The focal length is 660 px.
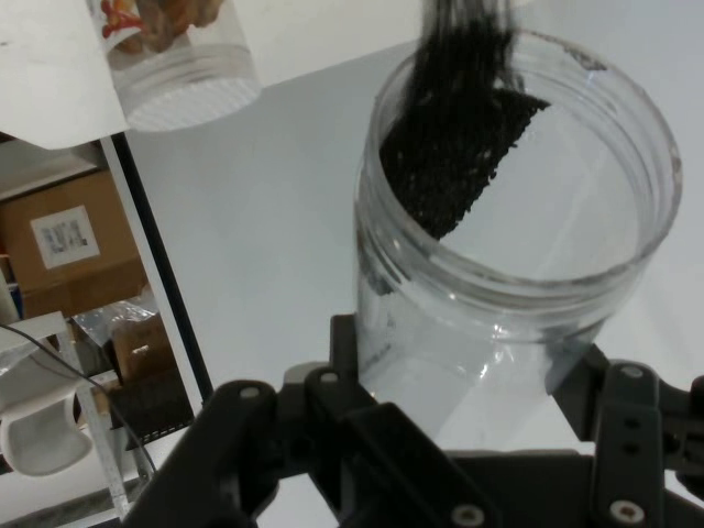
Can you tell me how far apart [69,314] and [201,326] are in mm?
359

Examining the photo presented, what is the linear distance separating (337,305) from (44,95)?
1.904 ft

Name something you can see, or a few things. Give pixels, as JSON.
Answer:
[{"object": "jar", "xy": [518, 219]}]

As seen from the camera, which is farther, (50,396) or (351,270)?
(50,396)

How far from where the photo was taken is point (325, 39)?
0.67 meters

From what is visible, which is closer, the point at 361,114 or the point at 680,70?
the point at 680,70

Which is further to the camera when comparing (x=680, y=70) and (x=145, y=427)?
(x=145, y=427)

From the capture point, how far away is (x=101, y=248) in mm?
1283

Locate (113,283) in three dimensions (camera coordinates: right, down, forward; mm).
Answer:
(-457, 39, 1282)

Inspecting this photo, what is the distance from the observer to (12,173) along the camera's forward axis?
113.5 cm

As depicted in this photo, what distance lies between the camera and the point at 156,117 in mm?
311

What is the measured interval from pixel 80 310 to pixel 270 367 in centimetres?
44.5

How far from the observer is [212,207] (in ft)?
3.50

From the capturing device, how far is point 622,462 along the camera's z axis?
0.11m

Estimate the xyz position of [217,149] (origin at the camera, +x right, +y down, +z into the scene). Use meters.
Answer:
(-0.216, -0.183, 1.064)

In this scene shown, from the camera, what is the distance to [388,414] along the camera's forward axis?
11.8 cm

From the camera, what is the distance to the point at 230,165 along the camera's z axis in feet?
3.49

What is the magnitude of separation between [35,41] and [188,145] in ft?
1.97
